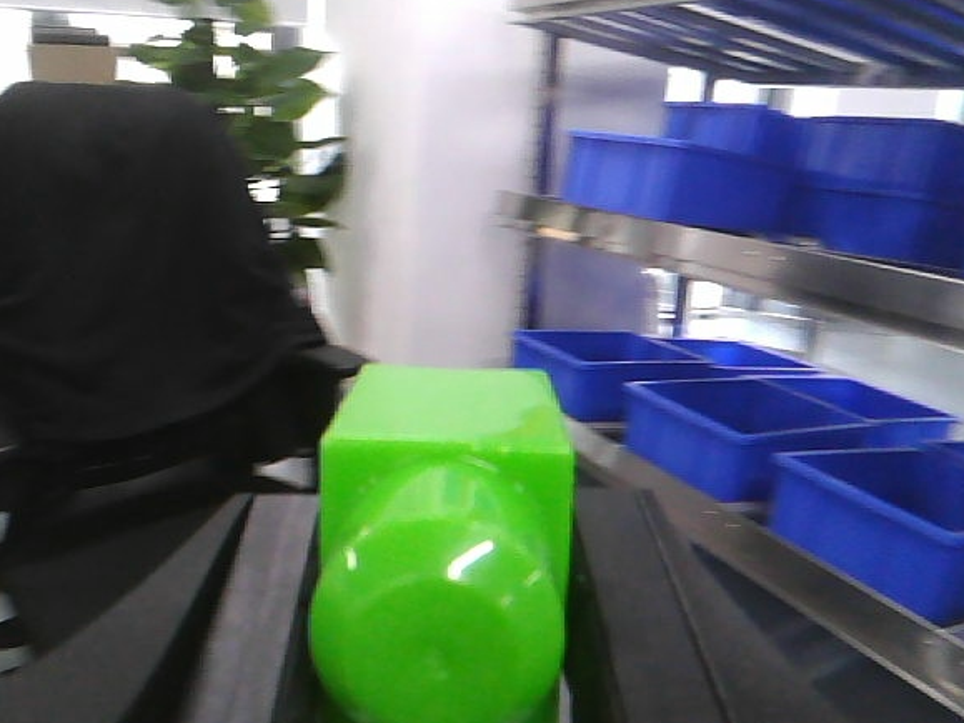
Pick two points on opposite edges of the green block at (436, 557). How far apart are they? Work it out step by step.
Real span ≈ 2.8 cm
Edges: (319, 550), (568, 565)
Span in pixels = √((568 − 319)² + (565 − 550)²) = 249 px
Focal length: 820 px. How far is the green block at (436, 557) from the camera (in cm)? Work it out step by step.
Depth = focal length × real span / span in pixels = 820 × 2.8 / 249 = 9.2 cm
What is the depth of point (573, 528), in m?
0.095
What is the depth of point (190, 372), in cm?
147.7
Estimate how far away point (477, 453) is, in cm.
9.4
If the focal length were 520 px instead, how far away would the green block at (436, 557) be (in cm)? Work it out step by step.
Depth = focal length × real span / span in pixels = 520 × 2.8 / 249 = 5.8 cm
